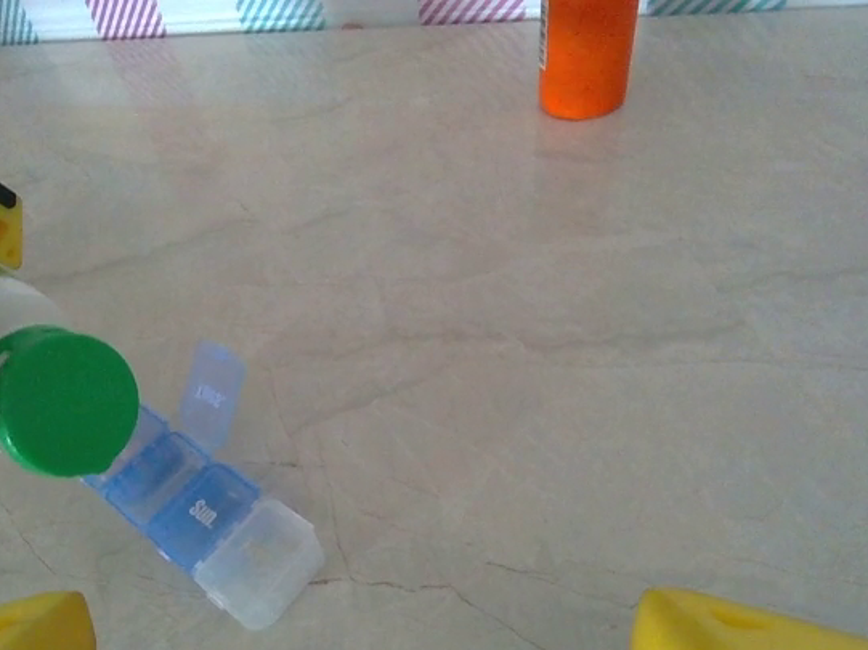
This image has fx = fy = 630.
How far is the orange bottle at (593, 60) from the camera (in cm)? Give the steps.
Actual size ~ 5.1 cm
Endpoints: (539, 60), (629, 60)
Size in pixels = 629 - 539 = 90 px
Depth = focal length * actual size / size in pixels = 630 * 5.1 / 90 = 35.7 cm
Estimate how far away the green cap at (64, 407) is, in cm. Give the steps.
Actual size ~ 3.8 cm
Endpoints: (64, 331), (64, 475)
Size in pixels = 475 - 331 = 144 px
Depth = focal length * actual size / size in pixels = 630 * 3.8 / 144 = 16.6 cm
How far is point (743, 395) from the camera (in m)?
0.246
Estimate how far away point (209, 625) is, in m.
0.228
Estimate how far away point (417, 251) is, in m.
0.339
